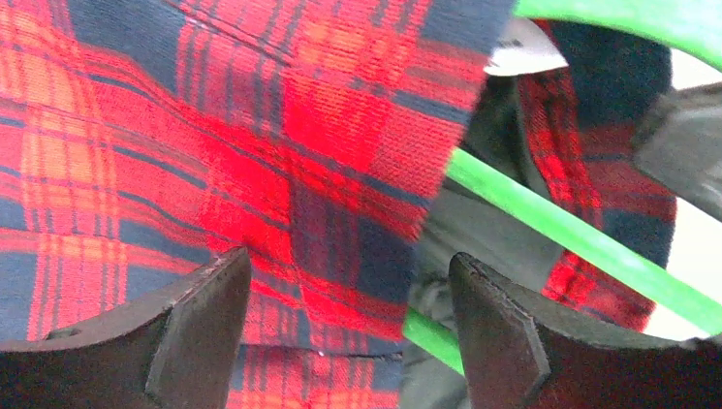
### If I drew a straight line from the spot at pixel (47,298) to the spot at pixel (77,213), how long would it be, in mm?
38 millimetres or so.

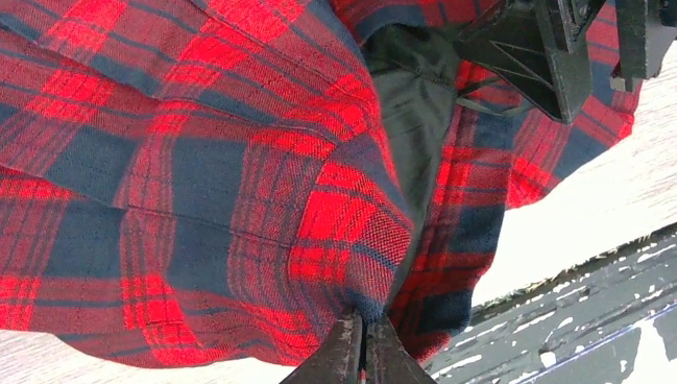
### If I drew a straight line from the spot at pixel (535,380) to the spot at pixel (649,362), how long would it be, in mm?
112 millimetres or so.

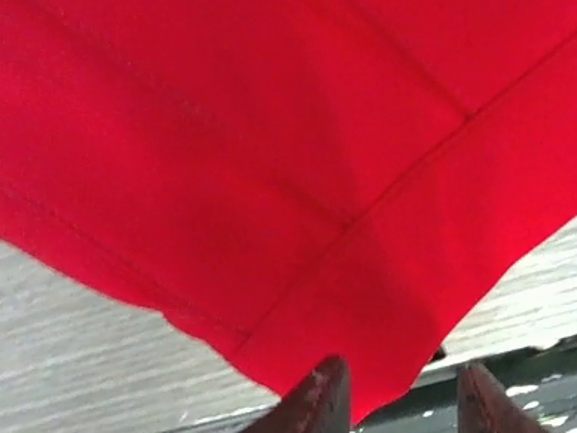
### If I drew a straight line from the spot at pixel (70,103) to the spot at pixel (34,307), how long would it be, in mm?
71 millimetres or so.

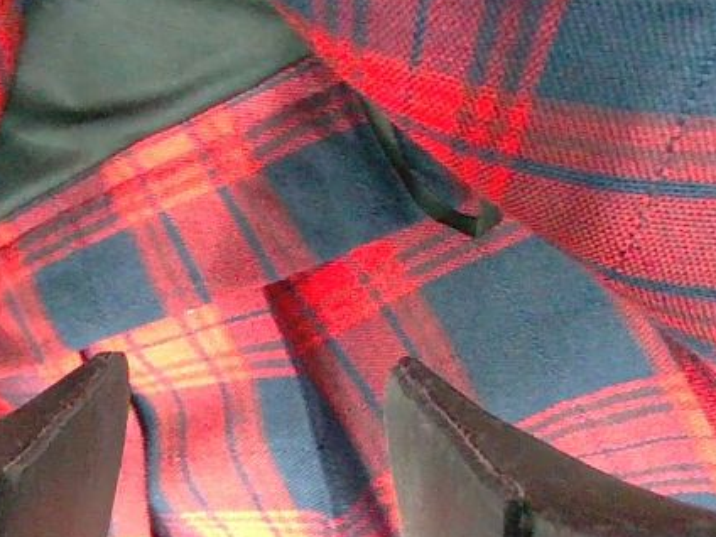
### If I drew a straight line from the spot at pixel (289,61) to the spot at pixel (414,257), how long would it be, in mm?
60 millimetres or so.

